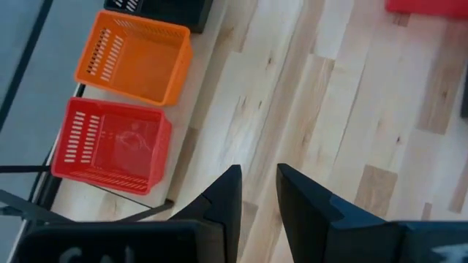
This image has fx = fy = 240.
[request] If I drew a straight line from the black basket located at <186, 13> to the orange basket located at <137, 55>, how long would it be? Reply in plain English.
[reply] A string stretched from the black basket located at <186, 13> to the orange basket located at <137, 55> would measure 10.9 centimeters.
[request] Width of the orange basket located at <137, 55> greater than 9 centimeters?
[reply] Yes.
